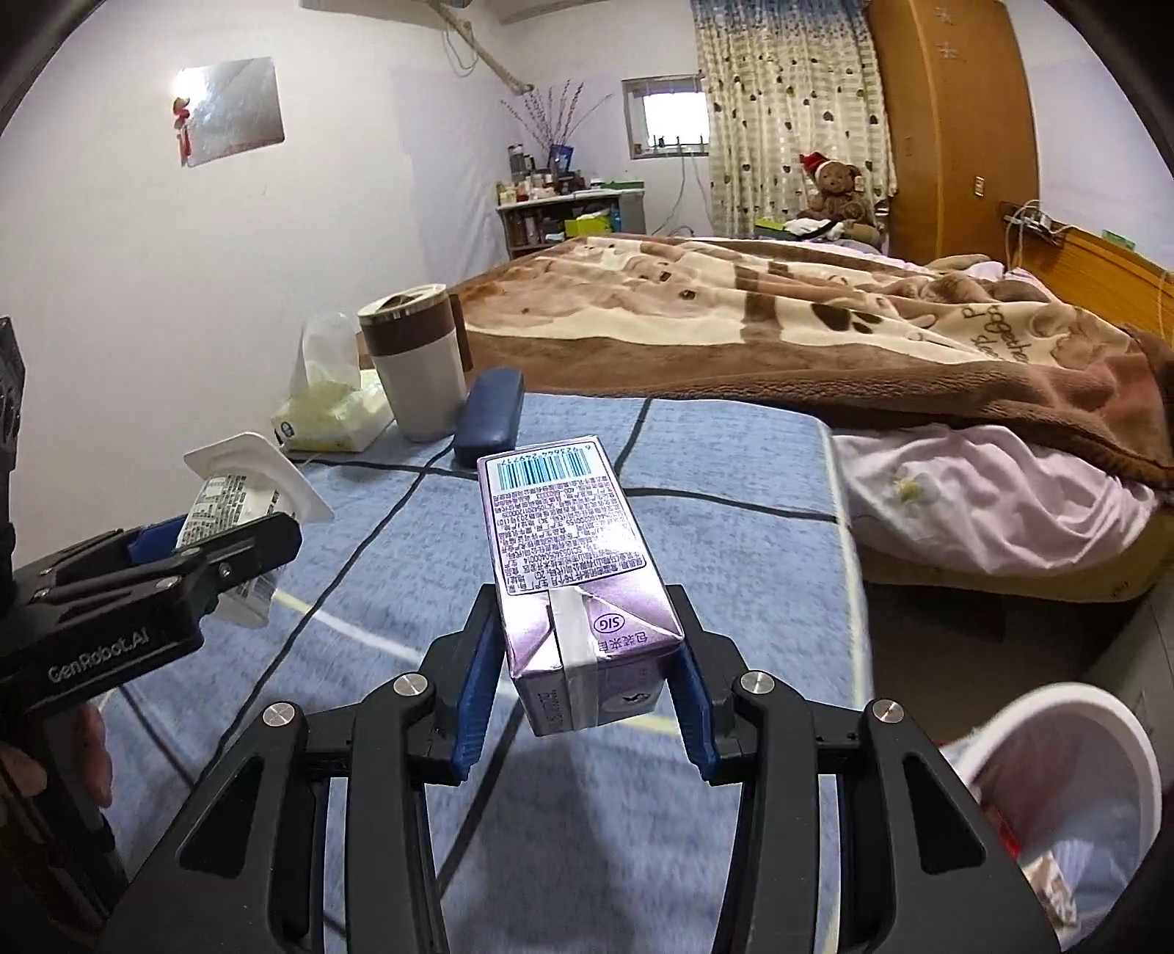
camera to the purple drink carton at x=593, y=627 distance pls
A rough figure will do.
around 9 cm
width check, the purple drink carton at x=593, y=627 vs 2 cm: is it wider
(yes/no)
yes
